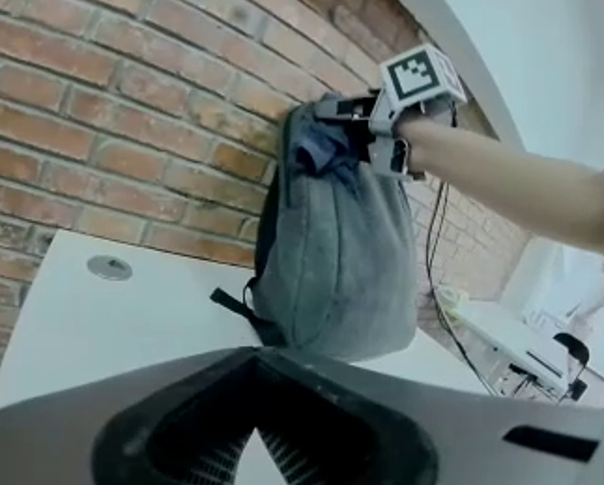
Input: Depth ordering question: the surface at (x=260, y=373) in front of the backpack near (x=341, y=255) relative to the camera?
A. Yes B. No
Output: A
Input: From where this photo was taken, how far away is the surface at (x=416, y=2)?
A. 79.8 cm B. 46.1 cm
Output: B
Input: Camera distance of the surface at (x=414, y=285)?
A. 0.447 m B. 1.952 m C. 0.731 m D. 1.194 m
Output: A
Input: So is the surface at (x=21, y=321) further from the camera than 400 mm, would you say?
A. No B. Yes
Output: A
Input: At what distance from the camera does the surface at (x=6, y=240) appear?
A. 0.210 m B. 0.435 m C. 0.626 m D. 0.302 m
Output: D
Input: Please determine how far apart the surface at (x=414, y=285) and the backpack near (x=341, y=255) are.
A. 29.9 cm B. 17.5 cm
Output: B
